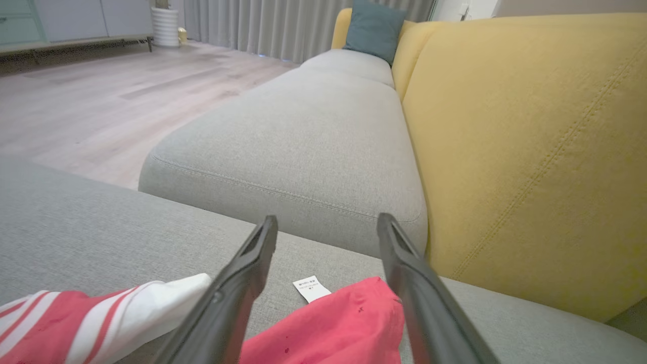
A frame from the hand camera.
(1) Find the distance between point (393, 183) and the camera. (in cm) No need to be exact. Answer in JSON.
Solution: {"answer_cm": 49}
(2) Guess how far point (591, 223) is from the lens. (in cm) No need to be exact. Answer in JSON.
Solution: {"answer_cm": 29}
(3) Say the depth of point (132, 336). (in cm) No need to be exact. Answer in JSON.
Solution: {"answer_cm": 15}
